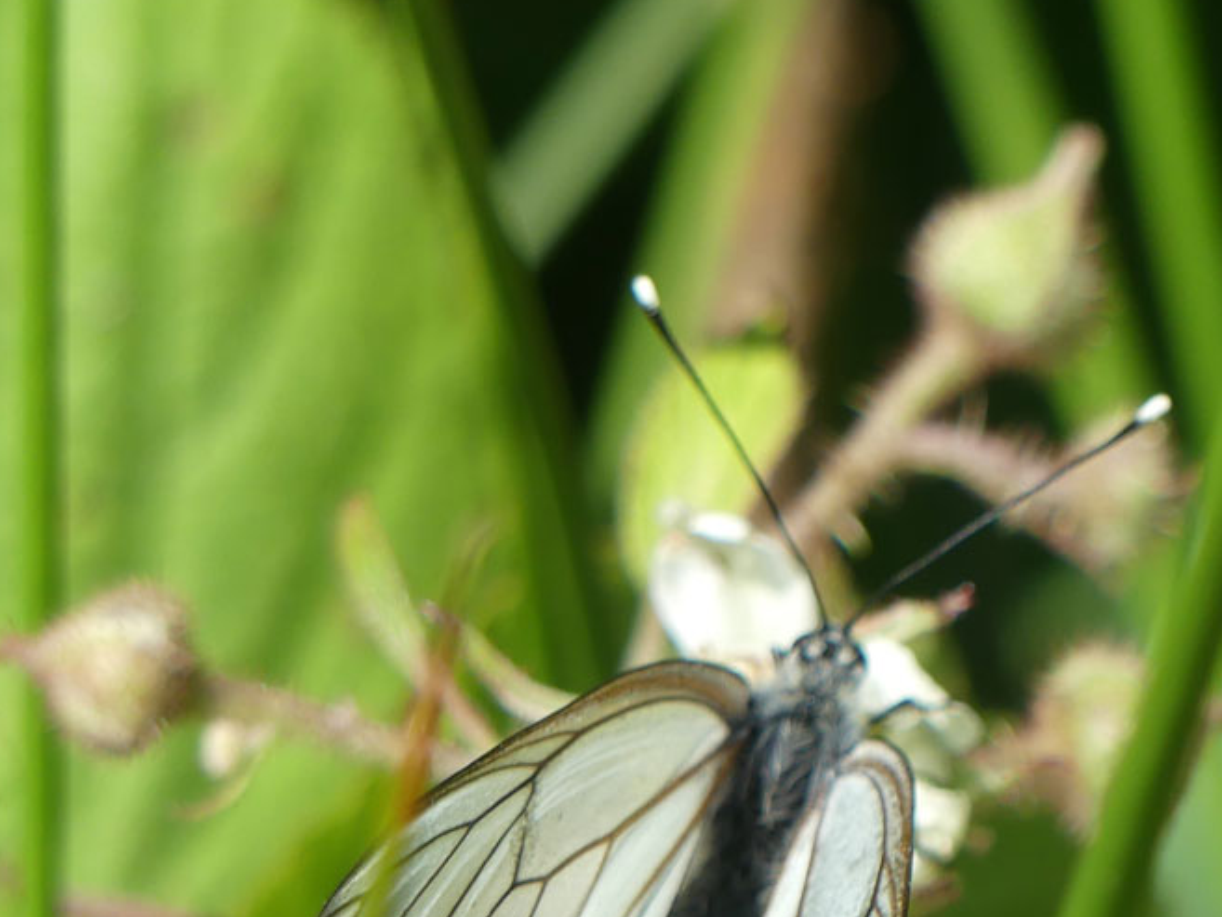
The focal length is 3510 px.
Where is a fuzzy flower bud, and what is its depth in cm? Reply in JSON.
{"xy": [1018, 257], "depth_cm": 15.3}
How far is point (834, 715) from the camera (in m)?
0.142
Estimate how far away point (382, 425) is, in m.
0.199
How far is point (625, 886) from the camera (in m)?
0.140
